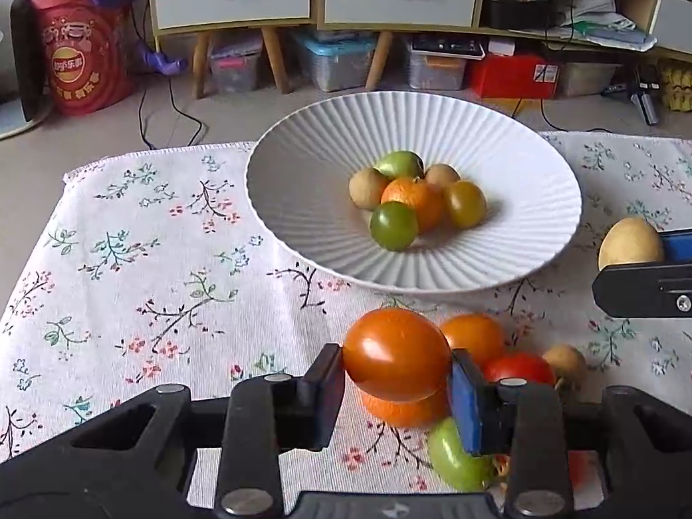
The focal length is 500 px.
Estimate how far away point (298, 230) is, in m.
0.265
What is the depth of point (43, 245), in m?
0.286
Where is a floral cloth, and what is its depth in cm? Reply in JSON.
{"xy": [152, 279], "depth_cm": 27.0}
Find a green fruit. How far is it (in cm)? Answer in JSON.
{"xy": [462, 471], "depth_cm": 18.4}
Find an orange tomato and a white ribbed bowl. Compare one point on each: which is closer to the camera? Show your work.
Orange tomato: pixel (396, 354), depth: about 14.3 cm
White ribbed bowl: pixel (304, 162), depth: about 32.2 cm
Depths: 14.3 < 32.2
Answer: orange tomato
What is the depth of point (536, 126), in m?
1.156
